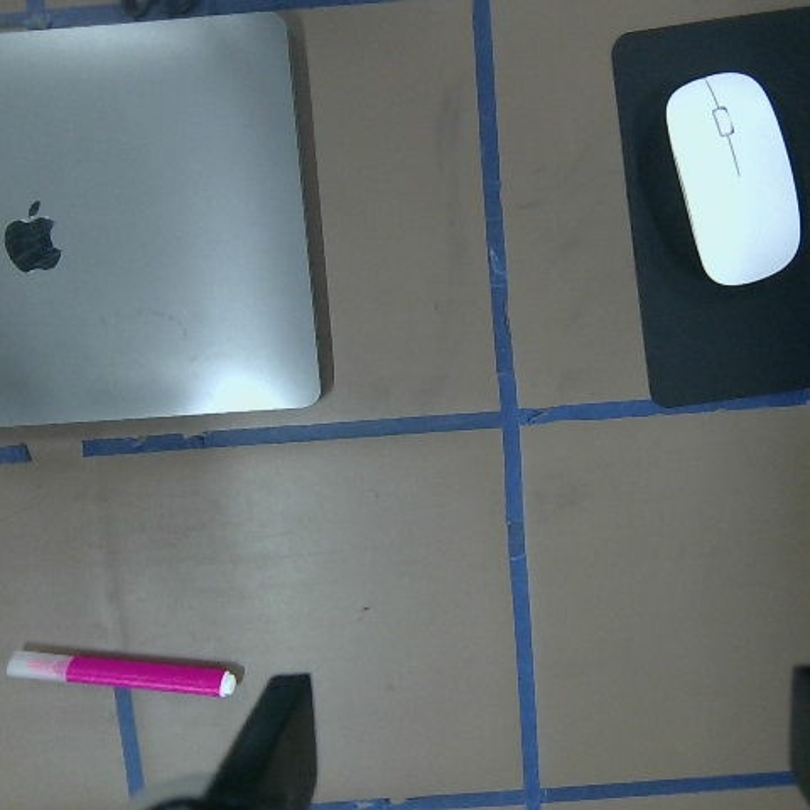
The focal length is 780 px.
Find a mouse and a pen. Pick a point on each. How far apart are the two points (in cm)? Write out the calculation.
Mouse: pixel (731, 178), depth ≈ 41.2 cm
Pen: pixel (124, 674), depth ≈ 46.6 cm
Gap in the image plane ≈ 44.7 cm
Depth gap = 46.6 - 41.2 = 5.4 cm
Distance = sqrt(gap in the image plane^2 + depth gap^2) = sqrt(44.7^2 + 5.4^2) = 45.0 cm
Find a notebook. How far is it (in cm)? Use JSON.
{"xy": [117, 221], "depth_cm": 43.3}
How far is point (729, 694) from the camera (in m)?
0.480
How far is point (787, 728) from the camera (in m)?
0.484
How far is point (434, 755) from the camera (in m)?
0.484
